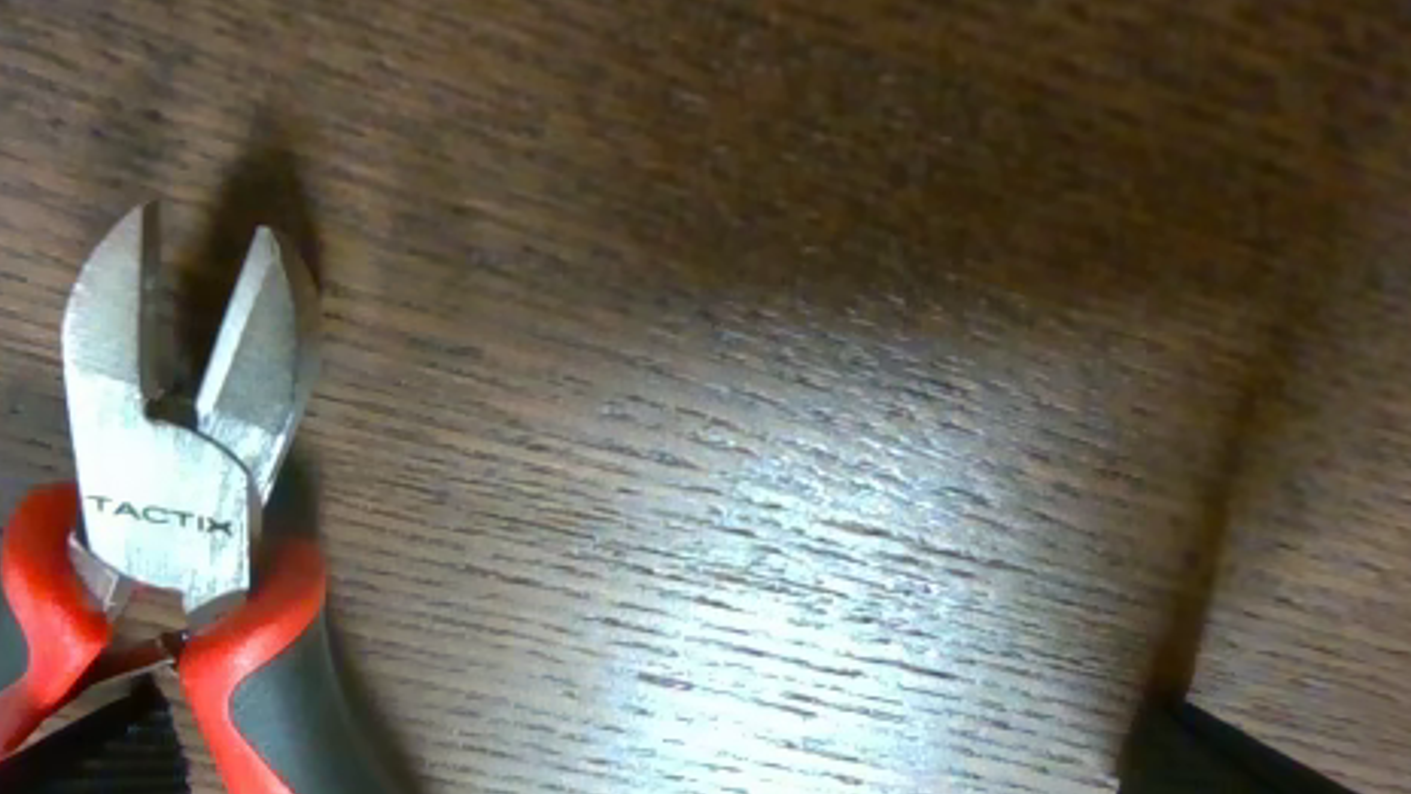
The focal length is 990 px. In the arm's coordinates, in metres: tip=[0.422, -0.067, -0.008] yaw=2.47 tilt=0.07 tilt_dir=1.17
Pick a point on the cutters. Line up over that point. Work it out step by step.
Cutters: at (168, 530)
Where the gripper would land: (648, 732)
Offset right in the image ≈ -0.036 m
Offset up in the image ≈ 0.032 m
Image right, in the arm's axes = (cos(yaw), sin(yaw)) = (cos(2.47), sin(2.47)) = (-0.783, 0.622)
Image up, in the arm's axes = (-sin(yaw), cos(yaw)) = (-0.622, -0.783)
Move = offset right * image right + offset up * image up = -0.036 * (-0.783, 0.622) + 0.032 * (-0.622, -0.783) = (0.008, -0.047) m
Target = tip + move = (0.422, -0.067) + (0.008, -0.047) = (0.430, -0.114) m
Length of the move = sqrt(0.008^2 + (-0.047)^2) = 0.048 m
Lined up before the move (within 0.02 m)? 0.048 >= 0.02, so no
